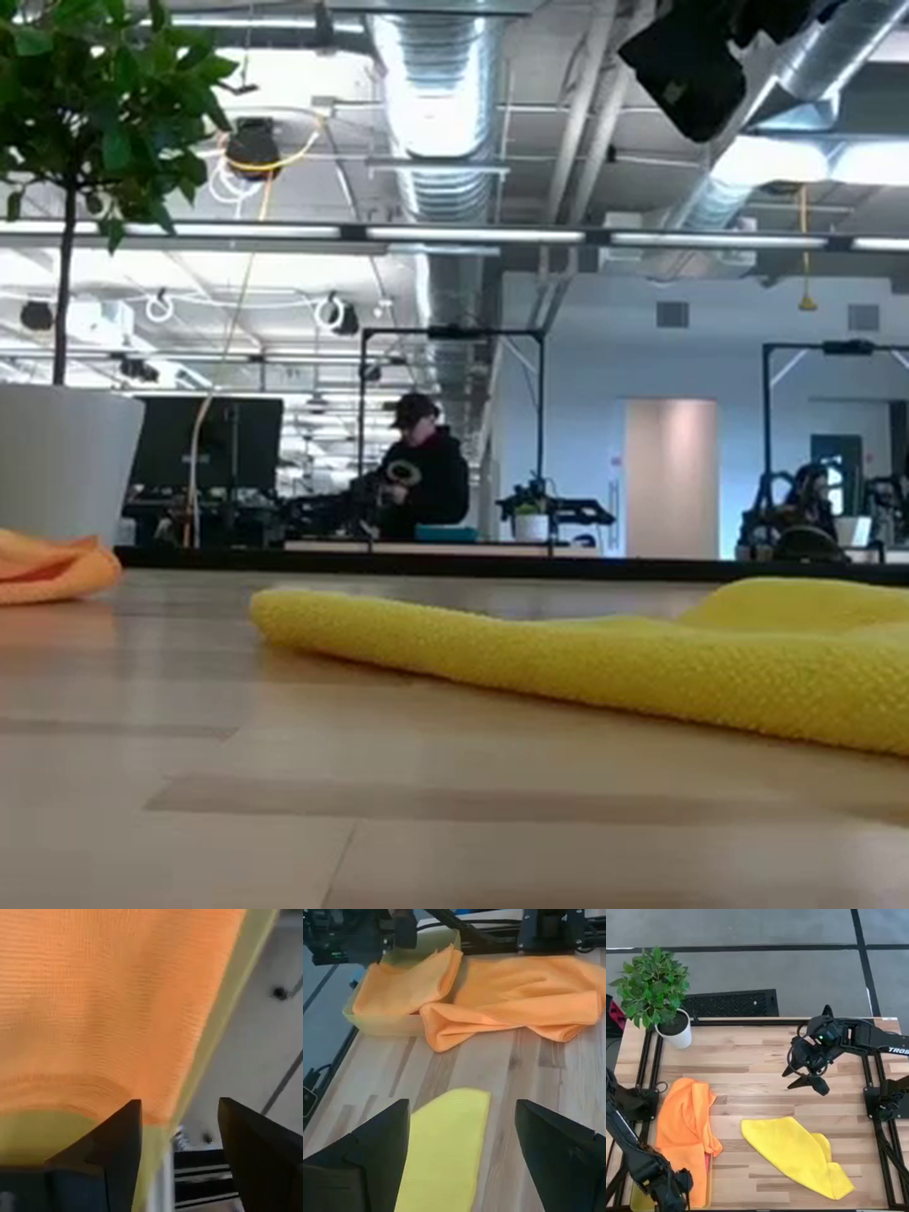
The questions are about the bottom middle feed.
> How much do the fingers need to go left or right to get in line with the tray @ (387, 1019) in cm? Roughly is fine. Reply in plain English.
Should be 10cm to the left.
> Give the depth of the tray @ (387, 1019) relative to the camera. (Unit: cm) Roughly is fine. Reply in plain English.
50cm from the camera.
